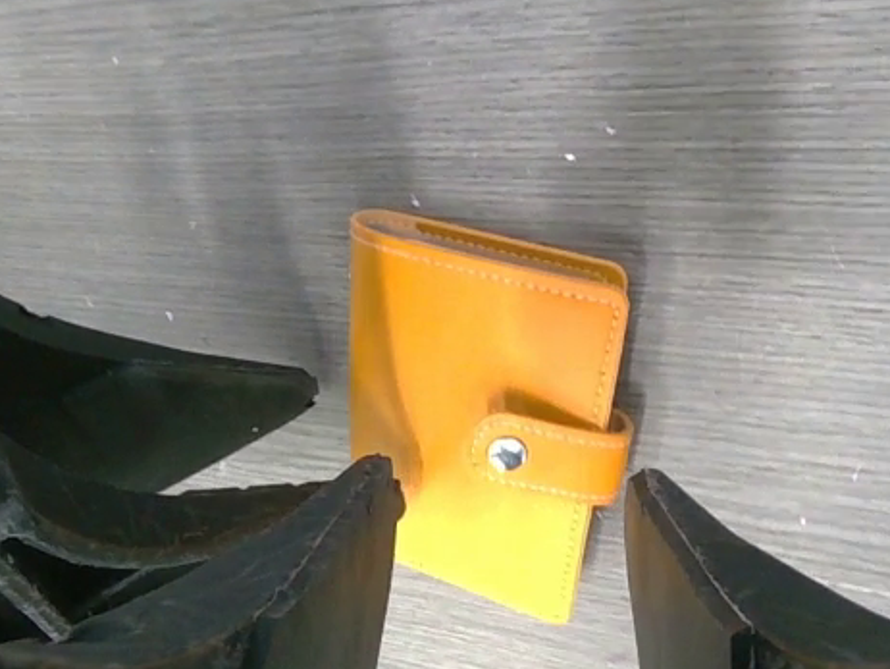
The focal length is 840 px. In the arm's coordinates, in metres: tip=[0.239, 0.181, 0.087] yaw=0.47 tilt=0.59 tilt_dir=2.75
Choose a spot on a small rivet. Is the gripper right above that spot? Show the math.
Small rivet: pixel (505, 452)
Where the gripper would land: (614, 355)
Gap right in the image ≈ -0.023 m
Gap up in the image ≈ -0.026 m
Image right, in the arm's axes = (cos(yaw), sin(yaw)) = (cos(0.47), sin(0.47)) = (0.892, 0.453)
Image up, in the arm's axes = (-sin(yaw), cos(yaw)) = (-0.453, 0.892)
Move = gap right × image right + gap up × image up = -0.023 × (0.892, 0.453) + (-0.026) × (-0.453, 0.892) = (-0.009, -0.034) m
Goal = tip + move = (0.239, 0.181) + (-0.009, -0.034) = (0.230, 0.147) m
Length of the move = √((-0.009)² + (-0.034)²) = 0.035 m
Lined up (within 0.02 m)? 0.035 ≥ 0.02, so no
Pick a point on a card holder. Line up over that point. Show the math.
Card holder: pixel (488, 315)
Where the gripper would land: (614, 355)
Gap right in the image ≈ -0.033 m
Gap up in the image ≈ 0.006 m
Image right, in the arm's axes = (cos(yaw), sin(yaw)) = (cos(0.47), sin(0.47)) = (0.892, 0.453)
Image up, in the arm's axes = (-sin(yaw), cos(yaw)) = (-0.453, 0.892)
Move = gap right × image right + gap up × image up = -0.033 × (0.892, 0.453) + 0.006 × (-0.453, 0.892) = (-0.032, -0.010) m
Goal = tip + move = (0.239, 0.181) + (-0.032, -0.010) = (0.207, 0.171) m
Length of the move = √((-0.032)² + (-0.010)²) = 0.034 m
Lined up already (within 0.02 m)? 0.034 ≥ 0.02, so no
